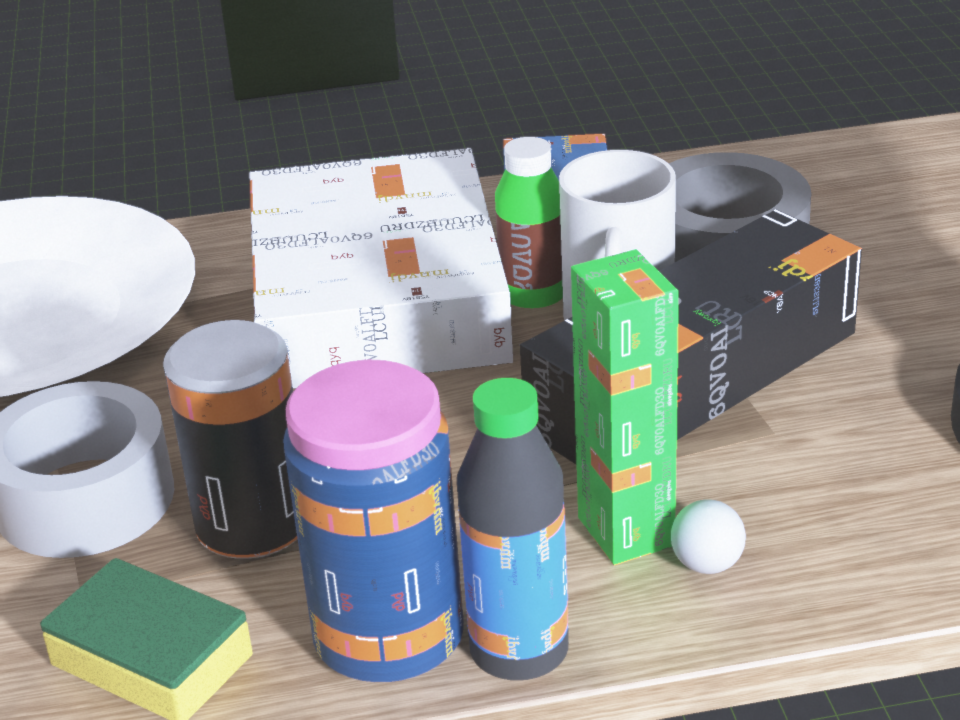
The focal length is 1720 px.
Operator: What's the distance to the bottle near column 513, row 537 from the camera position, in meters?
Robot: 0.822 metres
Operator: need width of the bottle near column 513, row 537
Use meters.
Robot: 0.051 metres
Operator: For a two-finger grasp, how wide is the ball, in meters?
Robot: 0.039 metres
